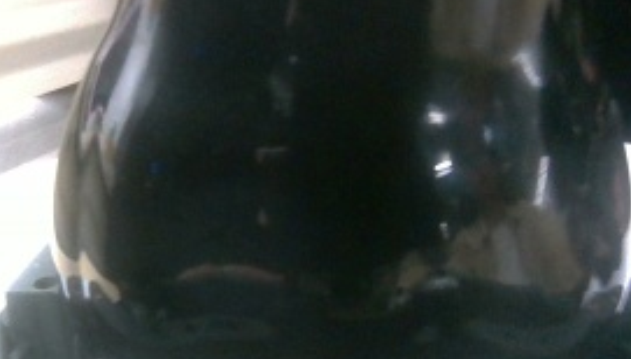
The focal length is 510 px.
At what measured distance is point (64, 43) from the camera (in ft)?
4.757

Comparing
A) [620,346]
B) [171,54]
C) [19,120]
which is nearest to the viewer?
[171,54]

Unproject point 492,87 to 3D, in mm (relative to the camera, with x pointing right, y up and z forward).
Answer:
(18, 10, 56)

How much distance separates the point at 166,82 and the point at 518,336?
0.052 meters

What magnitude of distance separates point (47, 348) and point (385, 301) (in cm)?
5.3

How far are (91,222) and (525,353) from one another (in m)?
0.058

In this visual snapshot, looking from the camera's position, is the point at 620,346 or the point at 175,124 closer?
the point at 175,124

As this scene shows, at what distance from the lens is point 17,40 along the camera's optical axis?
132.4 centimetres

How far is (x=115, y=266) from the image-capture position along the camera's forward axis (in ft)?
0.206

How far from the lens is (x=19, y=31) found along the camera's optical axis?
132.0cm

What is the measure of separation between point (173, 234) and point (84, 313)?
0.024 metres

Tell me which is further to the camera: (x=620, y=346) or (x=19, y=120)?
(x=19, y=120)

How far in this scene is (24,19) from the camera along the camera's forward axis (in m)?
1.318

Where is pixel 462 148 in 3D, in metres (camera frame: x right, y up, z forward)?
(0.015, 0.003, 0.056)

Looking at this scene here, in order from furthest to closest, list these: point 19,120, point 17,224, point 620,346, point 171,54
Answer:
point 19,120, point 17,224, point 620,346, point 171,54

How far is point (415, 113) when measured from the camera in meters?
0.054

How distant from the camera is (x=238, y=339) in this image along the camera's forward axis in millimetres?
60

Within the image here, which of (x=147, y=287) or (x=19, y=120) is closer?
(x=147, y=287)

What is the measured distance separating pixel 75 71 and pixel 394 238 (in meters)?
1.688

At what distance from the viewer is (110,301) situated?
65 mm

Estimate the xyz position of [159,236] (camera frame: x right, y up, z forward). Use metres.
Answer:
(-0.019, -0.007, 0.059)

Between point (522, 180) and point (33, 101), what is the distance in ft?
5.820

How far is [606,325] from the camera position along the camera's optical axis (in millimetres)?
74
